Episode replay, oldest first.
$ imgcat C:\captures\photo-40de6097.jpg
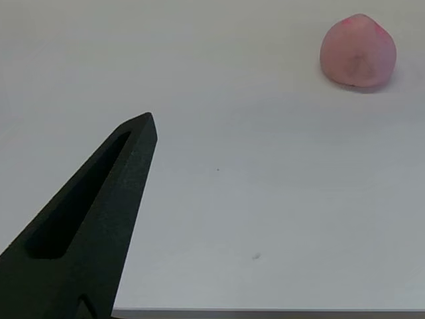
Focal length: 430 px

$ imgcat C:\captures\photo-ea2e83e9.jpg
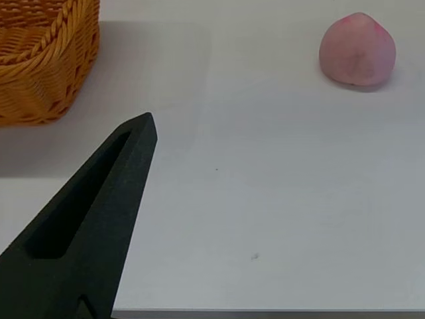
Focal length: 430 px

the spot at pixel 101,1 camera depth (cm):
46.4
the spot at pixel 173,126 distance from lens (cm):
34.6
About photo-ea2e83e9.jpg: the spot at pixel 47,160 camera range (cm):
32.4
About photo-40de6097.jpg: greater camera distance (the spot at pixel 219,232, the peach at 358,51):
peach at 358,51
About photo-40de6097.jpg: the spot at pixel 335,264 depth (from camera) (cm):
27.0
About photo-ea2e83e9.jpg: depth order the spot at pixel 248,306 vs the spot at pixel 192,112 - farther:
spot at pixel 192,112
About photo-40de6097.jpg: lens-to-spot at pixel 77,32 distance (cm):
43.0
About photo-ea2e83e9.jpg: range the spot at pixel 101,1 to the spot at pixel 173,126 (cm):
20.7
